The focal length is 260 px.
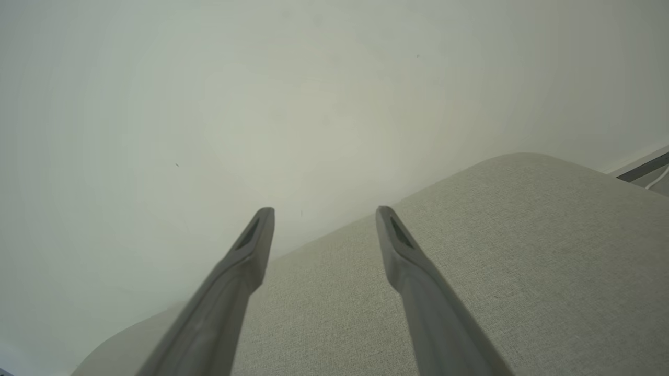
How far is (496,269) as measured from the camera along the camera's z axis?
0.859ft

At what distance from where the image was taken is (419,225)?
1.227 ft

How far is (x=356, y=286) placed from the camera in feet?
1.07

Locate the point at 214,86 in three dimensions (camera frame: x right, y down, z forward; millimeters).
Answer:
(-231, -195, 495)

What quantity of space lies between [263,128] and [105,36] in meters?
0.33

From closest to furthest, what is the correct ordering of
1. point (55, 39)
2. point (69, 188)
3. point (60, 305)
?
point (55, 39) → point (69, 188) → point (60, 305)

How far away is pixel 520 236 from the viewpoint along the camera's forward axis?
0.28m

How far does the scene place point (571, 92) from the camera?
1.723ft

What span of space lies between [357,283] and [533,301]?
183 millimetres

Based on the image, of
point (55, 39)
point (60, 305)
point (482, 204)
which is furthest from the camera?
point (60, 305)

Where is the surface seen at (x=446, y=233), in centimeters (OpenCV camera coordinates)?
(14.9, 6.1, 33.6)

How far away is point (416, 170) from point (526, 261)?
34.6 cm

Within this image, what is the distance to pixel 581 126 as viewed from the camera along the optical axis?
1.830 feet

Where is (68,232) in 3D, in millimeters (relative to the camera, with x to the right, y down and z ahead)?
(-652, 111, 605)

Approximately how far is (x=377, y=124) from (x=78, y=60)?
1.937 ft

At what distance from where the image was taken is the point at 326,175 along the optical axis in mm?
578

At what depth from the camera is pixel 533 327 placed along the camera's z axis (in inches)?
8.07

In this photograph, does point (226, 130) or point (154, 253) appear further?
point (154, 253)

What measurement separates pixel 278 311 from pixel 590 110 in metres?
0.76

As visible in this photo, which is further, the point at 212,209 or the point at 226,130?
the point at 212,209

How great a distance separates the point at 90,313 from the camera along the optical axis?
0.71 metres

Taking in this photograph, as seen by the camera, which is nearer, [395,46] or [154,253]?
[395,46]

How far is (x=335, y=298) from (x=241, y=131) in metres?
0.38
